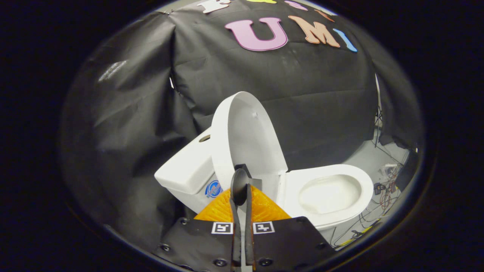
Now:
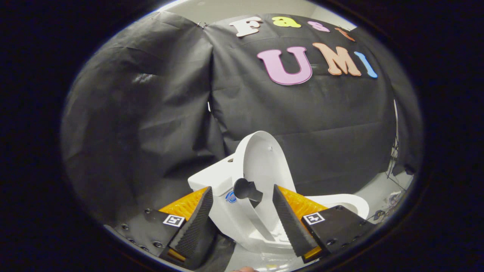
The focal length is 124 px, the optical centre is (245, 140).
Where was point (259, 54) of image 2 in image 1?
[227, 25]
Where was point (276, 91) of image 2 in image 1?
[248, 57]
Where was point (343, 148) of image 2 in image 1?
[327, 115]
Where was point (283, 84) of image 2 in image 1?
[255, 50]
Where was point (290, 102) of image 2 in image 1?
[264, 68]
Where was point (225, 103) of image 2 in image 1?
[190, 76]
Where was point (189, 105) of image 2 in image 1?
[146, 85]
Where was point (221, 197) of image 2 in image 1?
[200, 193]
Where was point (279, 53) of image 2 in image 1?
[250, 23]
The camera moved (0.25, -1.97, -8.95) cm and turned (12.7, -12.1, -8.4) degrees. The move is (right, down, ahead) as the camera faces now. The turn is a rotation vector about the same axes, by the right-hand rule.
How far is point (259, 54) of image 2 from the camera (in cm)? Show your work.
Same point in image 1: (227, 25)
Lens distortion: too large to triangulate
Estimated depth ≈ 59.7 cm
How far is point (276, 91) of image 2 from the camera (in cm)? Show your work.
Same point in image 1: (248, 57)
Lens distortion: too large to triangulate
Estimated depth ≈ 64.0 cm
